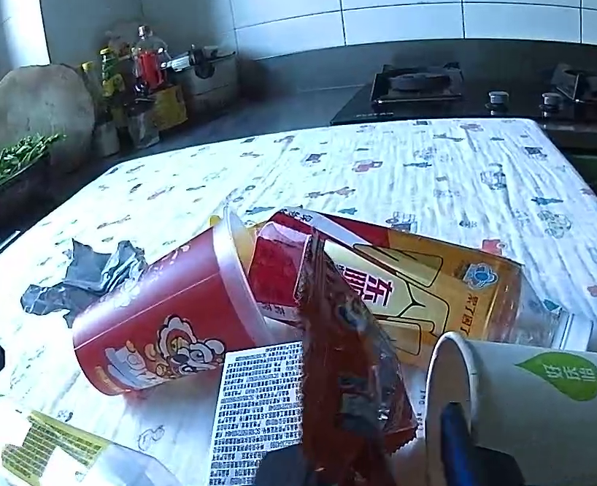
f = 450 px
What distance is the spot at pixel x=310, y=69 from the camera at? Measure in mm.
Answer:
That's 1220 millimeters.
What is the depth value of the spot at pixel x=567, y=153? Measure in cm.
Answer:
Its depth is about 64.7 centimeters.
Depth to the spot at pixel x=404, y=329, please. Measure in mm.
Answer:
I'd estimate 195 millimeters.
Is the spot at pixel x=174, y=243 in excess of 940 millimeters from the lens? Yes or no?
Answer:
No
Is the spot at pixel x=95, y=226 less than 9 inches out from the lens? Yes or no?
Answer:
No
